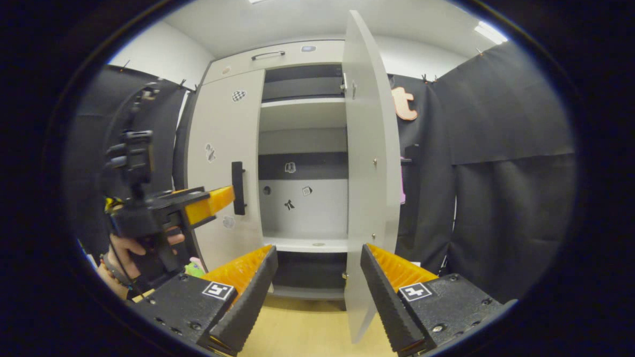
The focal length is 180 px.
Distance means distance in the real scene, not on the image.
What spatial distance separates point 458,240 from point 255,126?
1.314 metres

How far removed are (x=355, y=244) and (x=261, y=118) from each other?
0.510 metres

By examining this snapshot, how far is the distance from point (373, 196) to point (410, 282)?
0.425 feet

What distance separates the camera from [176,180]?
878 mm

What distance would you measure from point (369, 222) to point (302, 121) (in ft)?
1.655

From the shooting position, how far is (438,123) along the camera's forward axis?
34.91 inches

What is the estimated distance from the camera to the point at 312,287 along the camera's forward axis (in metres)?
0.539

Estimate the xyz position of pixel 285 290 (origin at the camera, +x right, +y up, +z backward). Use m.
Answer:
(-0.122, -0.486, -0.518)

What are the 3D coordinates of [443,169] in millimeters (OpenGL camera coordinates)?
(797, 68, -882)

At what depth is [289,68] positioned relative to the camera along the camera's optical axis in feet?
1.414

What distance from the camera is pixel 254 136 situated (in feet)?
1.366

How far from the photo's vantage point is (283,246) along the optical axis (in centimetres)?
47.9

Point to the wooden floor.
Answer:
(306, 333)

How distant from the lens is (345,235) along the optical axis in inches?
25.62

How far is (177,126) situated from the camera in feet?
2.916

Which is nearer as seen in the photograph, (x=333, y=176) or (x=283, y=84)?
(x=283, y=84)

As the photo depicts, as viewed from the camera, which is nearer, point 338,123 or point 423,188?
point 338,123

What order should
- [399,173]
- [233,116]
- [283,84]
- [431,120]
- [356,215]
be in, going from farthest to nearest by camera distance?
[431,120] > [283,84] > [233,116] > [356,215] > [399,173]
